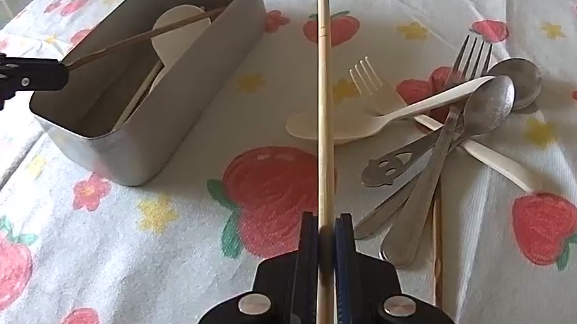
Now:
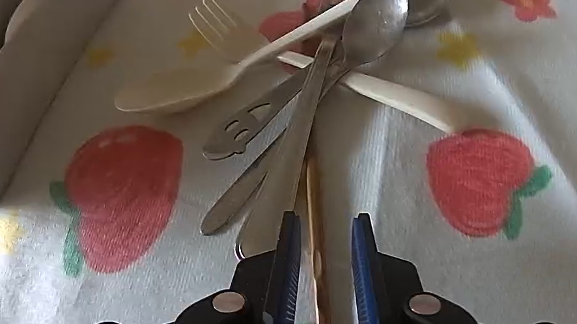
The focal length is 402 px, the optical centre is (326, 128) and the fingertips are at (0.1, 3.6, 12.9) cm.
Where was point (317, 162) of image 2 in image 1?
[440, 200]
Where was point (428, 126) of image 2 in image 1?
[516, 186]
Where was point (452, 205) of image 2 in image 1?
[525, 242]
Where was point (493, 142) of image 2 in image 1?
[556, 203]
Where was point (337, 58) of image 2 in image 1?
[459, 127]
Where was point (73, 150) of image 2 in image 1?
[231, 157]
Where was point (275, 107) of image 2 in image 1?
[414, 156]
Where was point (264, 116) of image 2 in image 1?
[406, 161]
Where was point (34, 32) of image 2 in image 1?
[202, 50]
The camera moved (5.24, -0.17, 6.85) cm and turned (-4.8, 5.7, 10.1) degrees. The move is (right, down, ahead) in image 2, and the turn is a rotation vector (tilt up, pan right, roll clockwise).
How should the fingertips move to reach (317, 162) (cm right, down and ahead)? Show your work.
Match in image 1: (440, 200)
Lens distortion: too large to triangulate
Depth ≈ 16.8 cm
Right of the camera = (x − centre x) × depth / focal length = (317 − 326) × 16.8 / 402 = -0.4 cm
Down from the camera = (y − centre y) × depth / focal length = (162 − 128) × 16.8 / 402 = 1.4 cm
From the fingertips = (right, down, depth) − fingertips = (-0.4, 1.4, 16.8) − (0.1, 3.6, 12.9) = (-0.5, -2.2, 3.9) cm
Between the fingers? no
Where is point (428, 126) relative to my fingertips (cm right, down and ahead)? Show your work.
Match in image 1: (516, 186)
Lens distortion: too large to triangulate
Depth ≈ 17.1 cm
Right of the camera ≈ 4.5 cm
Down from the camera ≈ -0.1 cm
From the fingertips = (right, down, depth) − fingertips = (4.5, -0.1, 17.1) − (0.1, 3.6, 12.9) = (4.4, -3.7, 4.2) cm
Between the fingers? no
